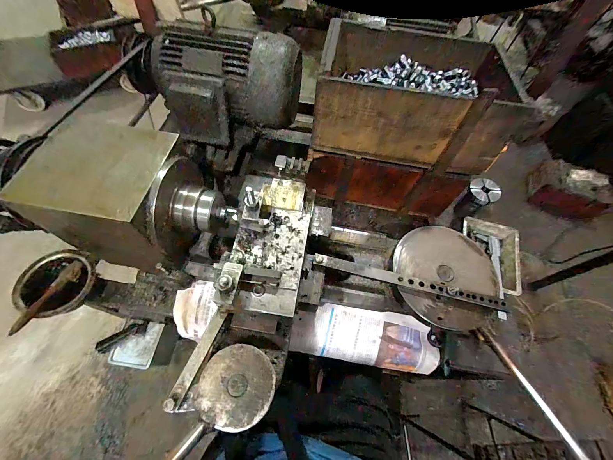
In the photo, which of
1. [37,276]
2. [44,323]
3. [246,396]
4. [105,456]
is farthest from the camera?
[44,323]

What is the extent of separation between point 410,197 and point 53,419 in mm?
1521

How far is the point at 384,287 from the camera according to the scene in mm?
496

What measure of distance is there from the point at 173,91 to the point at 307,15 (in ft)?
2.583

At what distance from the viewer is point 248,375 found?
1.191 feet

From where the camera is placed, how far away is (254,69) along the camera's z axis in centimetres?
54.7

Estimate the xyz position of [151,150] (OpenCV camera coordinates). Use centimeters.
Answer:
(-22.8, -11.8, 39.6)

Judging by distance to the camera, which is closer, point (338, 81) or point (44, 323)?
point (338, 81)

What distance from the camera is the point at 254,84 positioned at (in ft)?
1.835

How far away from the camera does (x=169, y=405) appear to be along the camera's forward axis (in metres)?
0.329

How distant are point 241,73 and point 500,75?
20.58 inches

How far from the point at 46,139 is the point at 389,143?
54.7 centimetres

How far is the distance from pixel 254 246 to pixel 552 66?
0.758 meters

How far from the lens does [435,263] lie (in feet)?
1.632

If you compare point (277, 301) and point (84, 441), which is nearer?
point (277, 301)

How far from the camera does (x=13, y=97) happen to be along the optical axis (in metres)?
1.713

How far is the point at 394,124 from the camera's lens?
1.577 ft

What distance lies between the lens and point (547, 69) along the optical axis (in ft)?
1.975

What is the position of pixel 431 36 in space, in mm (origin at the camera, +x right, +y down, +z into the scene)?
(260, -404, 561)

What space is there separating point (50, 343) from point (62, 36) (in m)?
1.795

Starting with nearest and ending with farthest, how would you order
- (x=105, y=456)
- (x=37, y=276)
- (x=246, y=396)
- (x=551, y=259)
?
(x=246, y=396)
(x=37, y=276)
(x=105, y=456)
(x=551, y=259)

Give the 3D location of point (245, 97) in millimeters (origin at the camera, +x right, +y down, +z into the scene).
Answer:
(-131, -283, 575)

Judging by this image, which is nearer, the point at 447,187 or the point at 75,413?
the point at 447,187
